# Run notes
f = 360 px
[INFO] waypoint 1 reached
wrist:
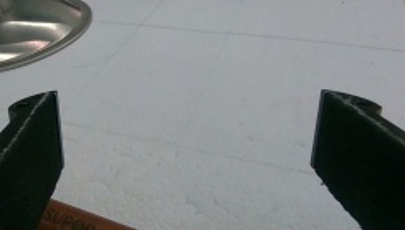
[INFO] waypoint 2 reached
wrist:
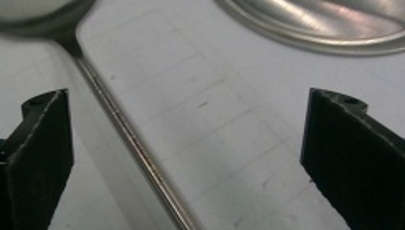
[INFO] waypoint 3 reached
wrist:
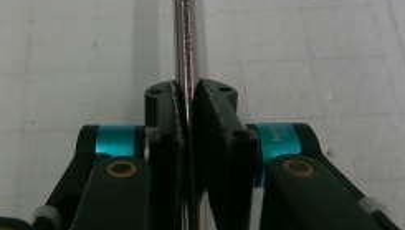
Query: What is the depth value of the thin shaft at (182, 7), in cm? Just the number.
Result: 12.2
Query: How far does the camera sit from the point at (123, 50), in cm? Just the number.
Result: 11.9
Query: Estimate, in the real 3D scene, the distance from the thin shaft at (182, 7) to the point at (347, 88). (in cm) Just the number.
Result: 6.0
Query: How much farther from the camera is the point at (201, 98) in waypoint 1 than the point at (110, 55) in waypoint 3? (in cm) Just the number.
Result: 9.5
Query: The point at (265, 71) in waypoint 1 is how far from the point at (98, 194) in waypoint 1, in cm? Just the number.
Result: 13.0
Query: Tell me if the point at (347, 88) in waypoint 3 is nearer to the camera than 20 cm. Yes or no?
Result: Yes.
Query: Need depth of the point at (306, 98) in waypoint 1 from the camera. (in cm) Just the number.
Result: 21.2
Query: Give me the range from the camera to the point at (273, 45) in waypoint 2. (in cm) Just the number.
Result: 18.3
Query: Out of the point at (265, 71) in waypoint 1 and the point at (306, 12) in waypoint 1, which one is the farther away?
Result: point at (306, 12) in waypoint 1
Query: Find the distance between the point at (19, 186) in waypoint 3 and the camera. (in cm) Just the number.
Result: 10.4
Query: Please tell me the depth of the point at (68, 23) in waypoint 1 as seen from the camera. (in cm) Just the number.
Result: 28.4
